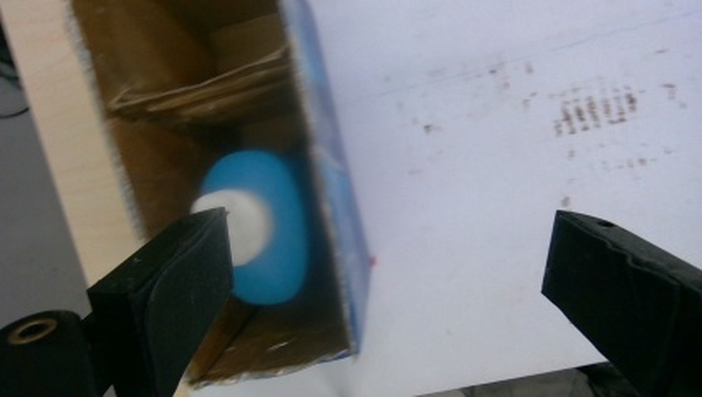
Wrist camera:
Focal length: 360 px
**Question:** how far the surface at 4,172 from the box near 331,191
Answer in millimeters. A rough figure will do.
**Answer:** ~1374mm

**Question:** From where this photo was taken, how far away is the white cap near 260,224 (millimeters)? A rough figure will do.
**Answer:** ~155mm

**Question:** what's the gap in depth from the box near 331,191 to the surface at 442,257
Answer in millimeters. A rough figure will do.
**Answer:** ~157mm

